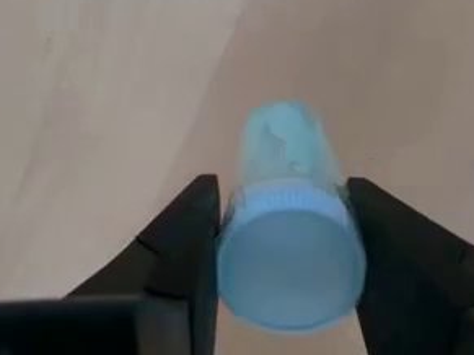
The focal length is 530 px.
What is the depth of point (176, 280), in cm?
6.6
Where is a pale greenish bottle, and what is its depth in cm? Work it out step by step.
Location: (282, 220)
Endpoints: (230, 216), (351, 216)
Apparent size = 351 - 230 = 121 px
True size ≈ 2.0 cm
Depth = focal length × true size / apparent size = 530 × 2.0 / 121 = 8.8 cm
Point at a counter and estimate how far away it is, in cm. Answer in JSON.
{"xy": [39, 15], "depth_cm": 18.0}
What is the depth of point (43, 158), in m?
0.19
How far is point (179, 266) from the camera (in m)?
0.07
